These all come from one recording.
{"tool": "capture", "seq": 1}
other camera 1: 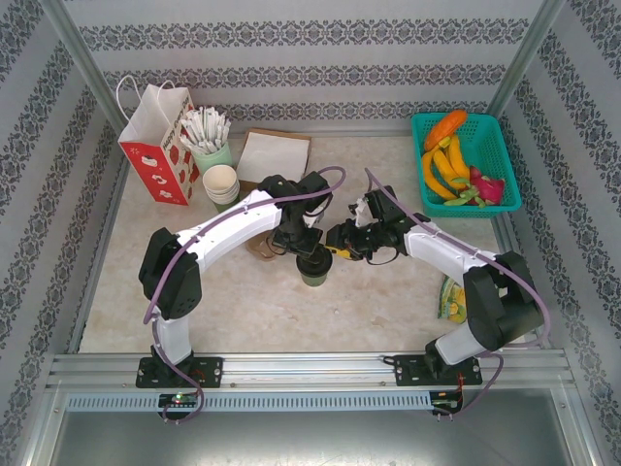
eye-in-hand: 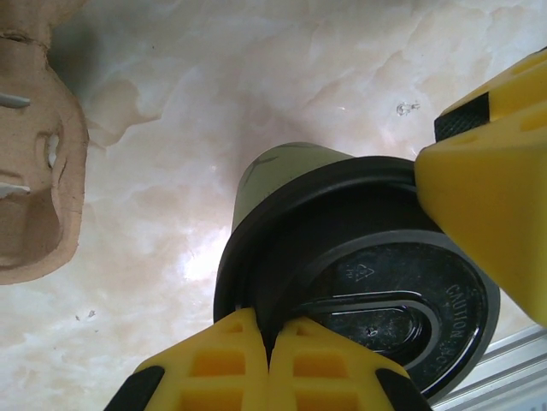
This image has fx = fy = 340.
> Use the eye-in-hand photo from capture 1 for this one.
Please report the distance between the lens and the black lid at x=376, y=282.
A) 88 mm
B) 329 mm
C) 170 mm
A
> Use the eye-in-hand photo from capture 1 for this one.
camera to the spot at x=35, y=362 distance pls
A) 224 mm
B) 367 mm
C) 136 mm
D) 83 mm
A
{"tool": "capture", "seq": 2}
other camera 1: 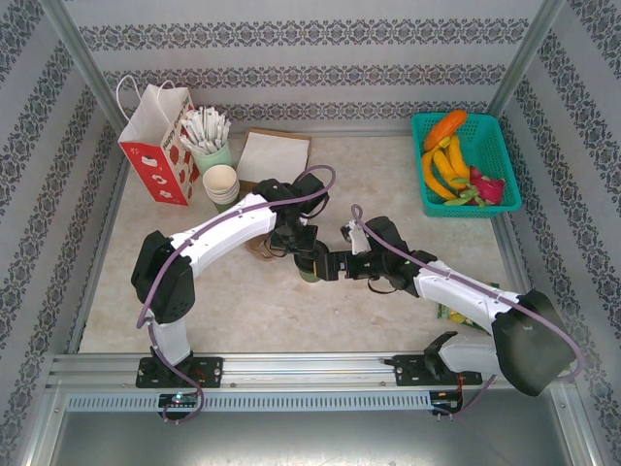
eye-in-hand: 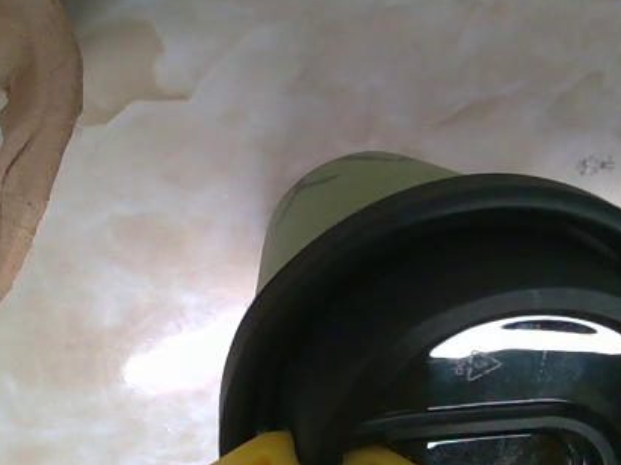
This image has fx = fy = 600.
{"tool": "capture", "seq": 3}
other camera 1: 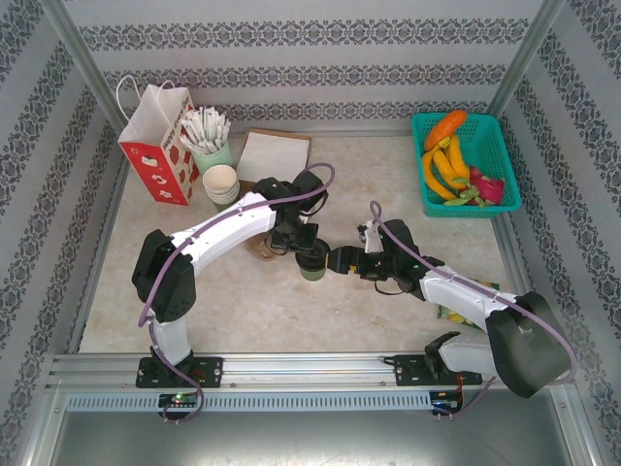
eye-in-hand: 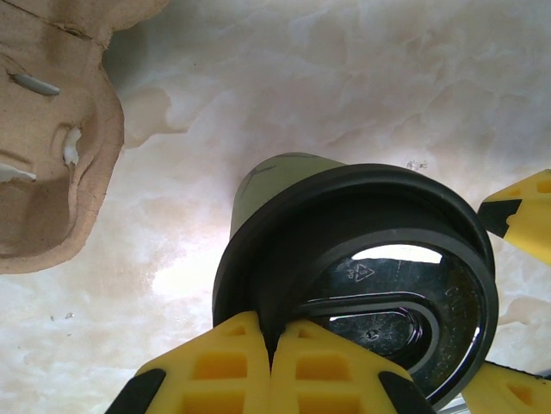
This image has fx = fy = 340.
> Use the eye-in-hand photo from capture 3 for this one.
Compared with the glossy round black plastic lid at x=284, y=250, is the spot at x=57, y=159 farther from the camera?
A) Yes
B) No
A
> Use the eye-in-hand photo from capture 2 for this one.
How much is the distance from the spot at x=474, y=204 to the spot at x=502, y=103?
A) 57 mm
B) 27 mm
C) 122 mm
C
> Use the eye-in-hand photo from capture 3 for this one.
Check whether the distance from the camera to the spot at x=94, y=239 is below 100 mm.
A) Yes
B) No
B
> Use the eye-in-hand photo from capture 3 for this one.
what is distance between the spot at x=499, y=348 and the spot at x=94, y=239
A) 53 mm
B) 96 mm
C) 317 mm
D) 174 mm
C
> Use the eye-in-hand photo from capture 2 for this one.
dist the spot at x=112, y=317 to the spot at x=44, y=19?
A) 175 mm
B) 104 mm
B
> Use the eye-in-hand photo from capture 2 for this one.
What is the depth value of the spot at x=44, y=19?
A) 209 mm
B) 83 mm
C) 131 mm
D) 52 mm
C
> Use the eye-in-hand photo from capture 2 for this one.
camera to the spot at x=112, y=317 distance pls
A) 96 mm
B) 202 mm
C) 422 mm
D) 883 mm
B
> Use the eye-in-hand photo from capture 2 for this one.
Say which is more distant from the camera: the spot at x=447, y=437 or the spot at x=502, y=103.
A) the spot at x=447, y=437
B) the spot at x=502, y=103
B
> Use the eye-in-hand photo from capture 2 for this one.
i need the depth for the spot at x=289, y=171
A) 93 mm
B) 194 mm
B
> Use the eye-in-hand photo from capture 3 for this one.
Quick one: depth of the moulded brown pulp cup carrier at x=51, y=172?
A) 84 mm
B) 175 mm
B
